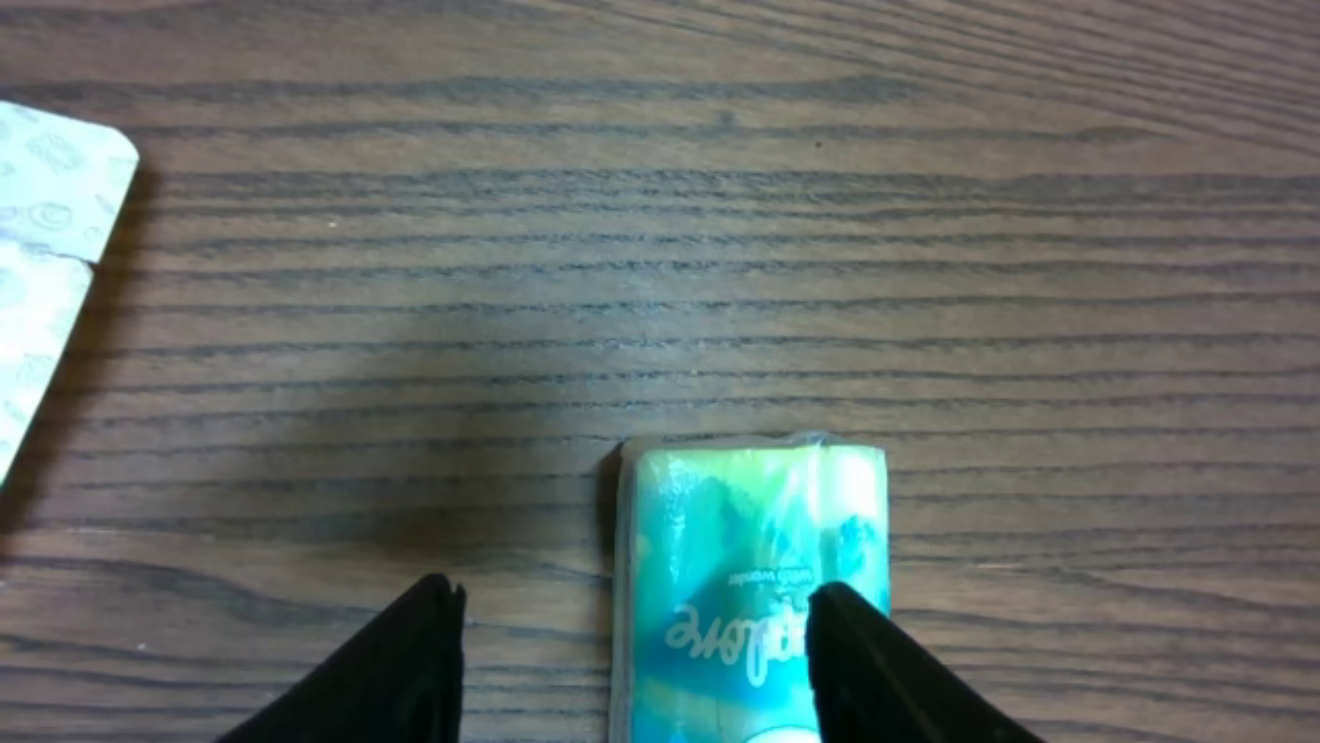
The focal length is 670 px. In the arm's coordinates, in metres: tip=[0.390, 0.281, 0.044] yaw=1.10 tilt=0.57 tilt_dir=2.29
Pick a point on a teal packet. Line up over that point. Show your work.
Teal packet: at (753, 514)
Spot straight below the gripper: (623, 580)
Gap right in the image ~ 0.023 m
Gap up in the image ~ 0.012 m
Image right, in the arm's axes = (cos(yaw), sin(yaw)) = (cos(1.10), sin(1.10)) = (0.454, 0.891)
Image up, in the arm's axes = (-sin(yaw), cos(yaw)) = (-0.891, 0.454)
Move = gap right * image right + gap up * image up = 0.023 * (0.454, 0.891) + 0.012 * (-0.891, 0.454) = (0.000, 0.026) m
Target = tip + move = (0.390, 0.281) + (0.000, 0.026) = (0.390, 0.307) m
Length of the move = sqrt(0.000**2 + 0.026**2) = 0.026 m
Lined up already (within 0.02 m)? 0.026 >= 0.02, so no
